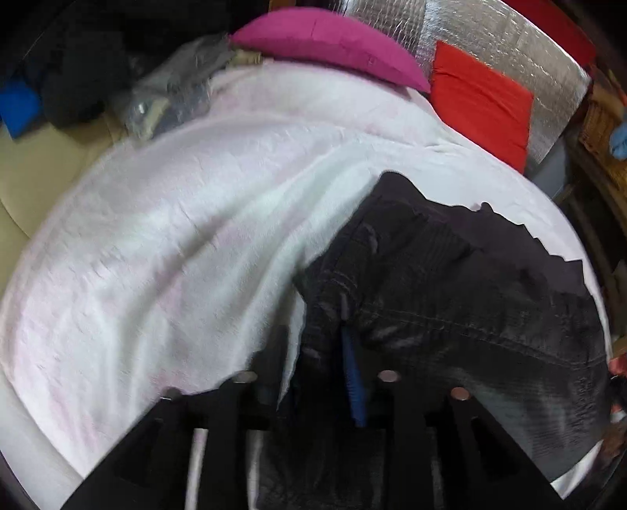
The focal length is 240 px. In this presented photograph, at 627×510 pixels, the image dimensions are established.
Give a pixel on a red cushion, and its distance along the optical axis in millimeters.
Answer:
[482, 102], 456 millimeters

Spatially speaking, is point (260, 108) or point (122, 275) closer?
point (122, 275)

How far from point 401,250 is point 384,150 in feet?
0.843

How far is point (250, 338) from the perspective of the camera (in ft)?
0.513

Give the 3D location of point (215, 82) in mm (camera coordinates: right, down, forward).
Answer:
(-193, -374, 343)

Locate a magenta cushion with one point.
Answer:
(325, 43)

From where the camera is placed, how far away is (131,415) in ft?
0.387

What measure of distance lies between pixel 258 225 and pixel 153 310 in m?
0.117

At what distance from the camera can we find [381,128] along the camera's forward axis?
374 millimetres

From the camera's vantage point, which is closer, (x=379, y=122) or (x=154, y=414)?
(x=154, y=414)

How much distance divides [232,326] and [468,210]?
0.281m

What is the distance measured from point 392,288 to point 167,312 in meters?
0.165

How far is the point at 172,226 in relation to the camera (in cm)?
20.5

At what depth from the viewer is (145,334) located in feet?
0.494

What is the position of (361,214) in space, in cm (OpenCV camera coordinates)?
(3.7, -4.1, 17.4)

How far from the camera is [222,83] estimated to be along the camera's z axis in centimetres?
35.0

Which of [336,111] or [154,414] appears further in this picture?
[336,111]

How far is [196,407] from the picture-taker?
6.4 cm

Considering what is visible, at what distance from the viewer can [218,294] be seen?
0.570 feet
